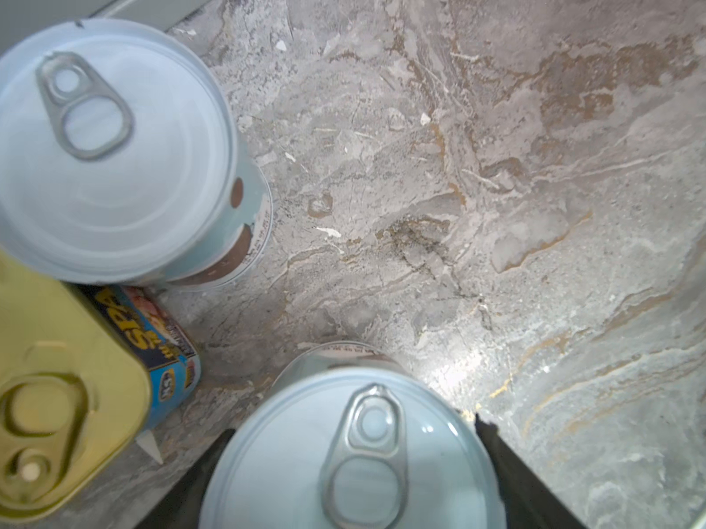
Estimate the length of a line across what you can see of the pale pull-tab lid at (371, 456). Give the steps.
Physical span ≈ 2.0 cm
Endpoints: (327, 456), (407, 456)
Span in pixels = 407 − 327 = 80 px
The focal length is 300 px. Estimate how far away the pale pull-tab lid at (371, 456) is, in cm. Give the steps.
Distance from the camera = focal length × physical span / span in pixels = 300 × 2.0 / 80 = 7.5 cm
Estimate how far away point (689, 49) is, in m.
0.19
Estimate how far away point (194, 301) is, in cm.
14.5
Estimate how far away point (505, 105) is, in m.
0.17
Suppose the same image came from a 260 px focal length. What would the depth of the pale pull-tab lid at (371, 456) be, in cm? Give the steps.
Distance from the camera = focal length × physical span / span in pixels = 260 × 2.0 / 80 = 6.5 cm
